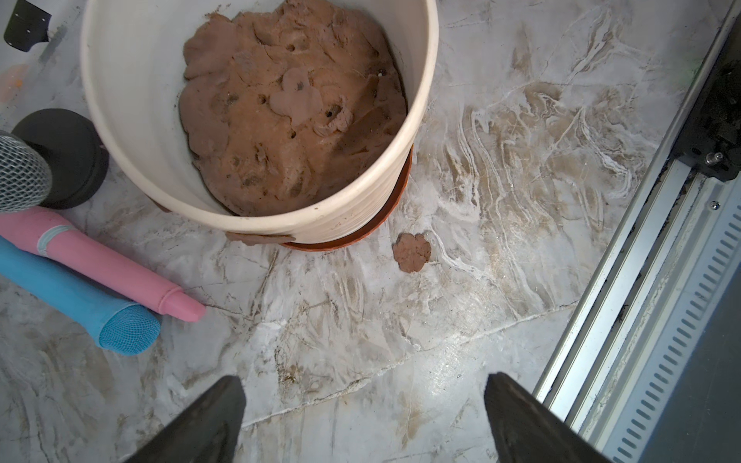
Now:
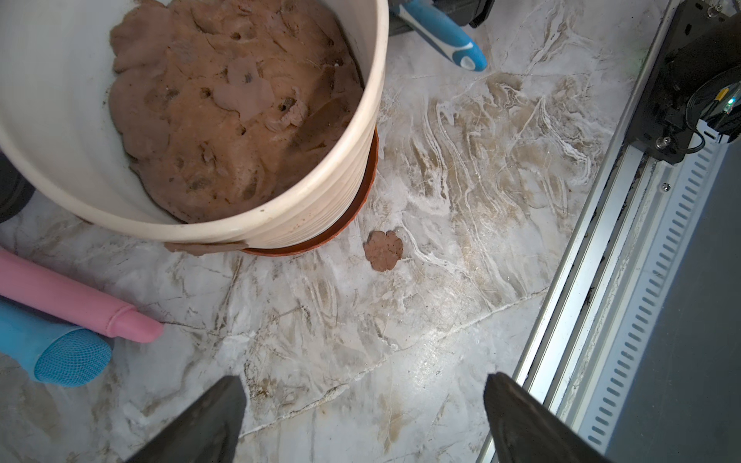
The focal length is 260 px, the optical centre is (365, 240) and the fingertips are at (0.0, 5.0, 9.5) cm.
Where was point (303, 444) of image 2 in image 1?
[325, 430]
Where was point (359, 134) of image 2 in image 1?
[405, 143]
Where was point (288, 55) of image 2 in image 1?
[337, 65]
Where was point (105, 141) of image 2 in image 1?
[174, 139]
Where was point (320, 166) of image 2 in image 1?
[369, 170]
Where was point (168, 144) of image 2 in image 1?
[227, 144]
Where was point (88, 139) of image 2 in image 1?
[162, 137]
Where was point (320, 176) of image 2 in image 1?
[369, 179]
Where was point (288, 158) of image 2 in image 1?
[332, 161]
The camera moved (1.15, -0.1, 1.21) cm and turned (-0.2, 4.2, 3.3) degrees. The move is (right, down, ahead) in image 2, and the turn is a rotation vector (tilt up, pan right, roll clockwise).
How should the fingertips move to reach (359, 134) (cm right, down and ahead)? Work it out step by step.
Same point in image 1: (405, 143)
Lens distortion: small
Without the rotation = (405, 143) rotated by (0.2, -4.2, -3.3) degrees = (380, 141)
Disparity in x = 380 − 359 = 21 px
Pixels from centre = 380 − 365 = 15 px
Depth = (focal length × move right − pixels from centre × move ahead) / disparity = (260 × 1.15 − 15 × 1.21) / 21 = (299 − 18.15) / 21 = 280.85 / 21 = 13.4 cm
Right of the camera ≈ -0.3 cm
Down from the camera ≈ -5.1 cm
From the fingertips = (right, down, depth) − fingertips = (-0.3, -5.1, 13.4) − (0.0, 5.0, 9.5) = (-0.3, -10.1, 3.9) cm
Between the fingers? no
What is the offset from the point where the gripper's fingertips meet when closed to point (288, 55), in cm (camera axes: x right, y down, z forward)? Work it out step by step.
Same point in image 1: (337, 65)
Lens distortion: small
Without the rotation = (337, 65) rotated by (0.2, -4.2, -3.3) degrees = (307, 64)
Disparity in x = 307 − 288 = 19 px
Pixels from centre = 307 − 365 = -58 px
Depth = (focal length × move right − pixels from centre × move ahead) / disparity = (260 × 1.15 − (-58) × 1.21) / 19 = (299 − (-70.18)) / 19 = 369.18 / 19 = 19.4 cm
Right of the camera ≈ -5.7 cm
Down from the camera ≈ -13.0 cm
From the fingertips = (right, down, depth) − fingertips = (-5.7, -13.0, 19.4) − (0.0, 5.0, 9.5) = (-5.7, -18.0, 9.9) cm
Between the fingers? no
